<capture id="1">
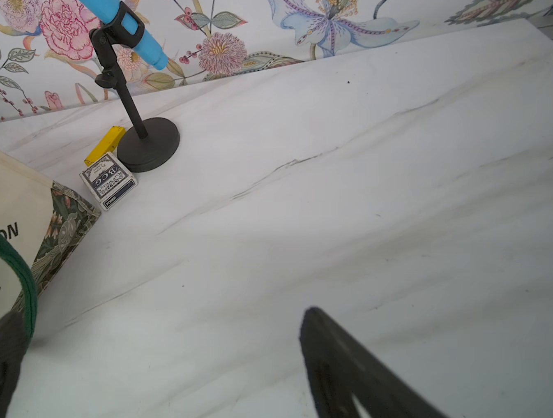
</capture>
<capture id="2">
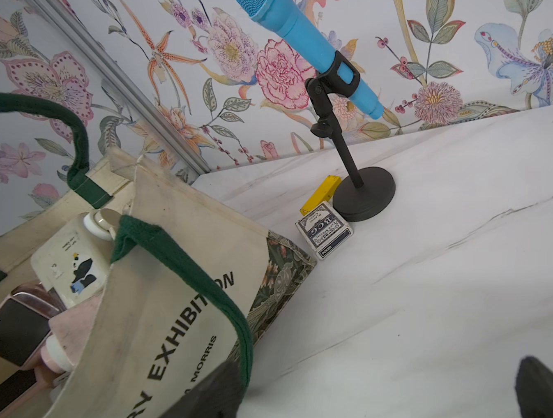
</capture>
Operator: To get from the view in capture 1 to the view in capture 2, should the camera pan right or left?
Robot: Left
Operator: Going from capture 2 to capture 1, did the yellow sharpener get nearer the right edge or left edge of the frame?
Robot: Left edge
